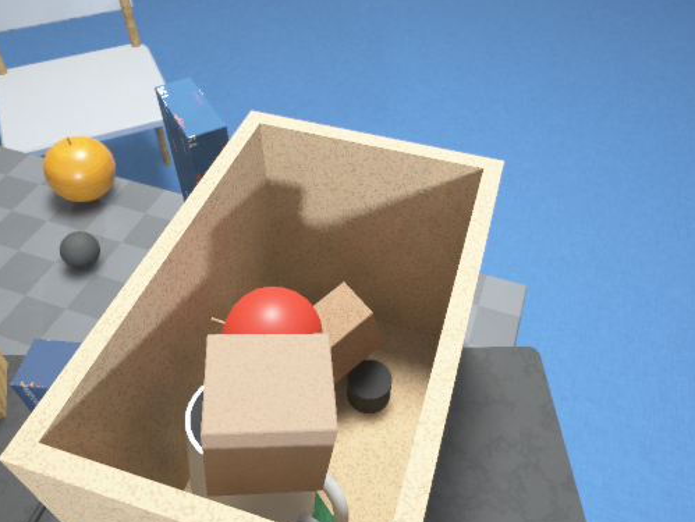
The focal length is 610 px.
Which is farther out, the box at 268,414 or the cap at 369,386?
the cap

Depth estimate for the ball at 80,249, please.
0.635 m

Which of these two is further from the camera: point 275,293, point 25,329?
point 25,329

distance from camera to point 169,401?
0.432 m

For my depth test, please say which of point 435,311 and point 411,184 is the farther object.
point 435,311

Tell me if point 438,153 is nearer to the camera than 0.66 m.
yep

